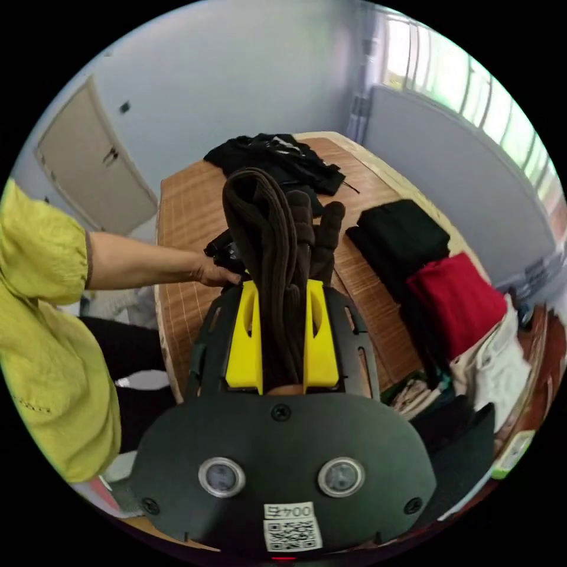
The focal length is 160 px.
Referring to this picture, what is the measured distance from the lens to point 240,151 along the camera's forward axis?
0.548 metres
